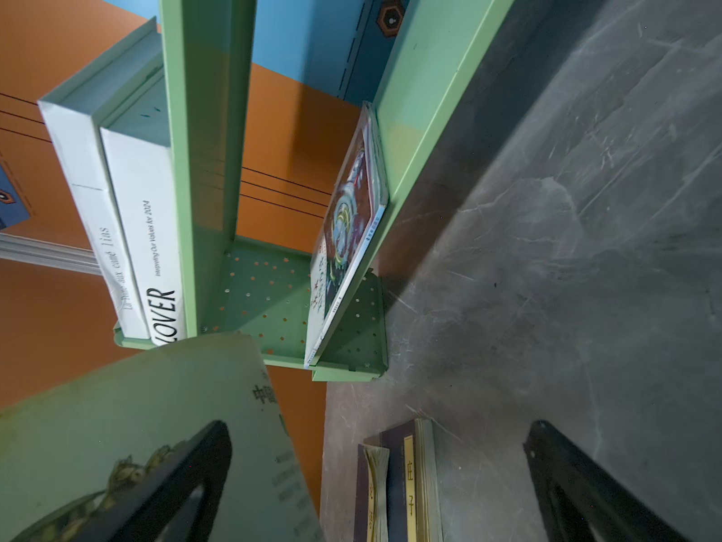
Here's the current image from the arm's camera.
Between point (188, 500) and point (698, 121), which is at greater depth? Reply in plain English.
Point (698, 121) is more distant.

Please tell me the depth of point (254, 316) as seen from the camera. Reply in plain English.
It's about 0.455 meters away.

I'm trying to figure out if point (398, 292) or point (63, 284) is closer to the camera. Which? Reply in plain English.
Point (398, 292) is in front.

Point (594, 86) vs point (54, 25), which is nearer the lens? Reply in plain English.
Point (594, 86) is closer to the camera.

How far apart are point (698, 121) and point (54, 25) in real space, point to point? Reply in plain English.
0.758 meters

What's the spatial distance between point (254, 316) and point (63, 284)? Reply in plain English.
Close to 0.695 meters.

